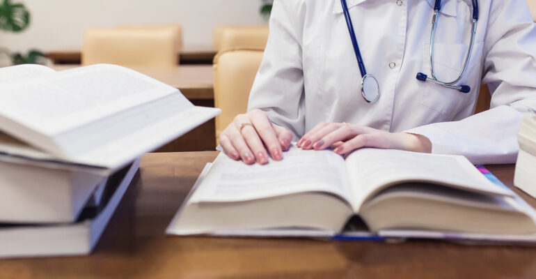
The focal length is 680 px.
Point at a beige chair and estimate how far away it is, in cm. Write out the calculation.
Location: (131, 47)
Edges: (82, 47), (177, 47)
Apparent span = 177 - 82 = 95 px
Actual span: about 42.0 cm
Distance = focal length * actual span / apparent span = 680 * 42.0 / 95 = 300.6 cm
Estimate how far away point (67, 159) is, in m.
1.138
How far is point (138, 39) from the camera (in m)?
3.020
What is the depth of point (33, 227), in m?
1.180
